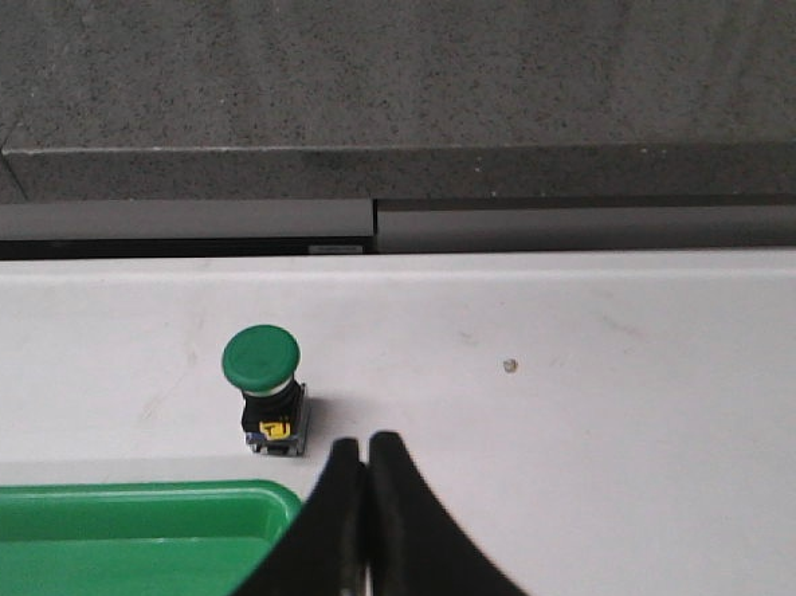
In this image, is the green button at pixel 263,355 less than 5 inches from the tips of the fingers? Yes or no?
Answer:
No
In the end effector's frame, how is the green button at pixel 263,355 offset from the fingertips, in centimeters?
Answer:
5.2 centimeters to the left; 6.4 centimeters down; 19.5 centimeters forward
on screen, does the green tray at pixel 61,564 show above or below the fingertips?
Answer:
Below
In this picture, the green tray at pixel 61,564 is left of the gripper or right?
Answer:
Left
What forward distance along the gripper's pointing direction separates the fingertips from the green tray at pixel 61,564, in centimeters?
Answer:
17.2 centimeters
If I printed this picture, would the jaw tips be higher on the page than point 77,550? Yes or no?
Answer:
Yes
